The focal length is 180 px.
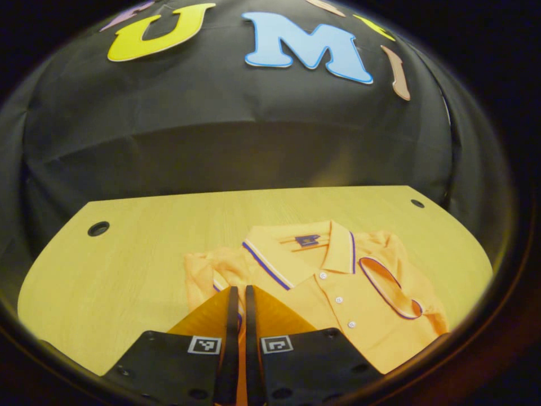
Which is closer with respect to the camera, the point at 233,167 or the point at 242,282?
the point at 242,282

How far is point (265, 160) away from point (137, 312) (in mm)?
425

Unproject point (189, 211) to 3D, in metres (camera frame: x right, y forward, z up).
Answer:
(-0.166, 0.341, -0.019)

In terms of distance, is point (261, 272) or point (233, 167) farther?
point (233, 167)

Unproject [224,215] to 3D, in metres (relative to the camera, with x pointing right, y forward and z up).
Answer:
(-0.089, 0.336, -0.028)

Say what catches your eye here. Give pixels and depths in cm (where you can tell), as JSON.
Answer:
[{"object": "square coded marker", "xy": [203, 345]}, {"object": "orange polo shirt", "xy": [347, 293], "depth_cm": 16.8}, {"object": "wooden table", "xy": [133, 248], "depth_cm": 22.1}]

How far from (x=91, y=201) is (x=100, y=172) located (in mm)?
135

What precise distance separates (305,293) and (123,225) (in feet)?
1.153

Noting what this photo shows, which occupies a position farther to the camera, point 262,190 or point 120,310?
point 262,190

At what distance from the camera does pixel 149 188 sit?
40.2cm

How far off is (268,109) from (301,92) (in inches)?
4.02

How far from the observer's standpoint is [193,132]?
1.183 feet

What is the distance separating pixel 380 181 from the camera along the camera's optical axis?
0.541 meters

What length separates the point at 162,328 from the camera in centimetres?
11.6

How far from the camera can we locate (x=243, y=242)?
0.809 ft

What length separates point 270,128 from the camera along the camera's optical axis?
1.291 feet

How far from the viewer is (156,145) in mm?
353

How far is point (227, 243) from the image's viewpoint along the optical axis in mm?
264
